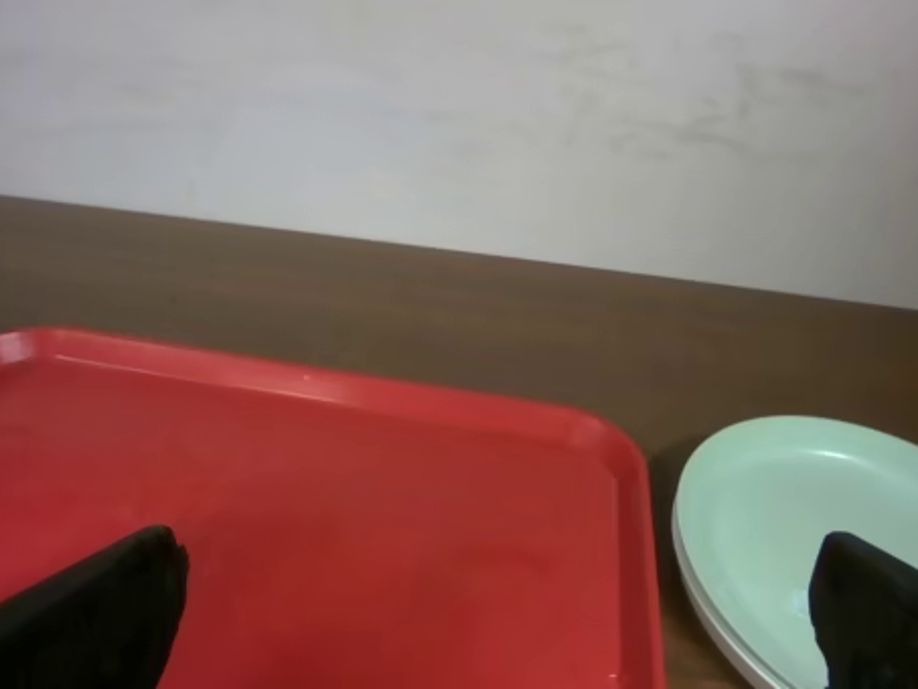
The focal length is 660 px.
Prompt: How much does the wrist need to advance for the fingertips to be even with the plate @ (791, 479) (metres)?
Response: 0.220

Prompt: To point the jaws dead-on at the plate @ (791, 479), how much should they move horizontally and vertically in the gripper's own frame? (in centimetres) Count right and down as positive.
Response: (16.1, 15.6)

